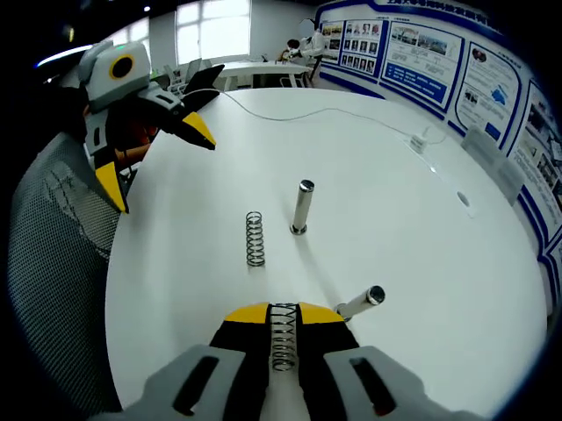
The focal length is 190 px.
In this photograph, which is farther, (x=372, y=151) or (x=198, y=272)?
(x=372, y=151)

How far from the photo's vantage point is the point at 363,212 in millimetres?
205

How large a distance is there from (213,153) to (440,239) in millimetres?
362

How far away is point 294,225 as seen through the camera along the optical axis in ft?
0.586

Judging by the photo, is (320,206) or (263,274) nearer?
(263,274)

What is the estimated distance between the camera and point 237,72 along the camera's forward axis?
1.481 meters

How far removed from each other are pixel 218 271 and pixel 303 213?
91mm

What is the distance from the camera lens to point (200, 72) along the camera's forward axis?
0.332 meters

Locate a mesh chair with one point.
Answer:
[61,263]

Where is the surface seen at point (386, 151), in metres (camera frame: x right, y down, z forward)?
(0.207, -0.133, 0.317)

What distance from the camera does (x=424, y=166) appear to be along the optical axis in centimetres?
30.6

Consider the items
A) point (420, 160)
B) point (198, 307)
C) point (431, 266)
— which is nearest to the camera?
point (198, 307)

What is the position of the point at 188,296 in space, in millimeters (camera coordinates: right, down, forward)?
(-82, 69, 133)

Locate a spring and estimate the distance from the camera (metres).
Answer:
(284, 333), 0.120 metres

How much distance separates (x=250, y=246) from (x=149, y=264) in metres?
0.108

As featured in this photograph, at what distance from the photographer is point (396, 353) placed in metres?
0.106

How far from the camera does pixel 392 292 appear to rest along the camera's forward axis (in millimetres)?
144

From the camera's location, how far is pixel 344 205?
210 millimetres

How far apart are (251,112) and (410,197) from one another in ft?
1.178
